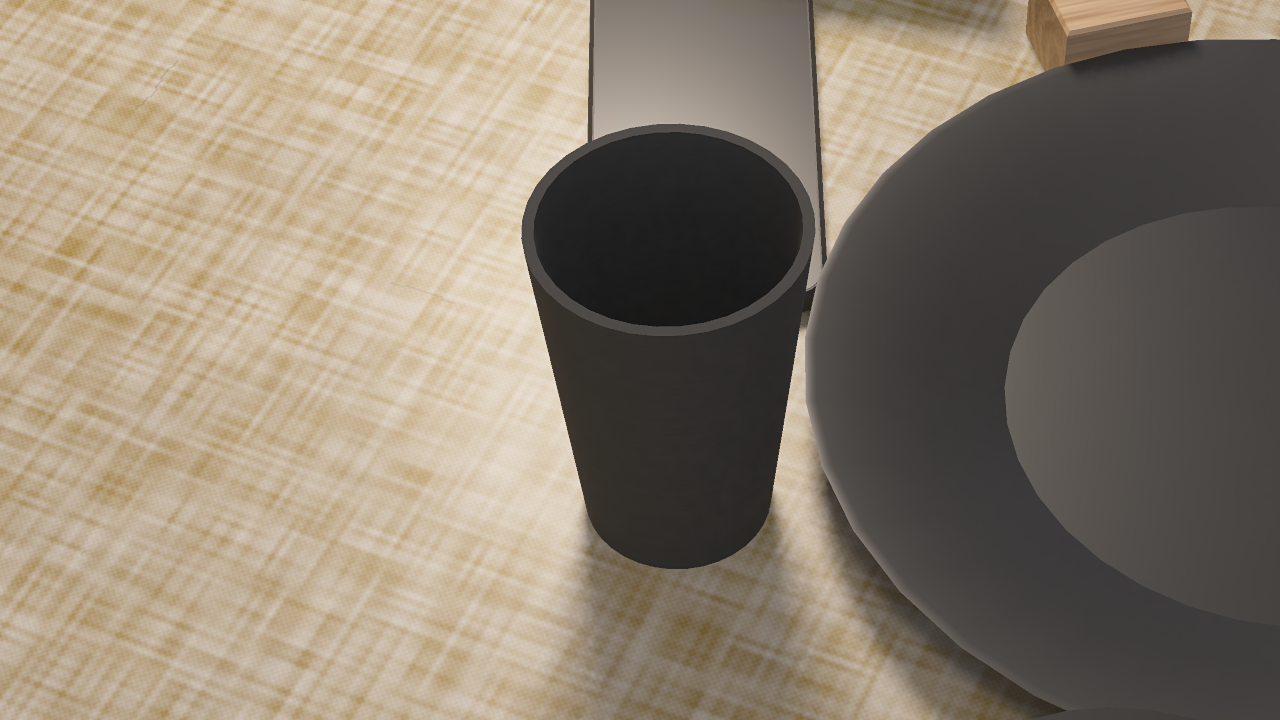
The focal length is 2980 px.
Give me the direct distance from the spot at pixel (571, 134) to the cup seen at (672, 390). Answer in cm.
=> 19.5 centimeters.
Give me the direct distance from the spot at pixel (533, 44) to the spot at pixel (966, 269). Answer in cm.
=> 16.7 centimeters.
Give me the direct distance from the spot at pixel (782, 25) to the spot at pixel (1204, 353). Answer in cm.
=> 17.6 centimeters.
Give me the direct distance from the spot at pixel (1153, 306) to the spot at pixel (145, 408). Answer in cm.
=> 28.5 centimeters.
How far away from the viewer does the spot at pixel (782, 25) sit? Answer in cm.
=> 91.8 centimeters.
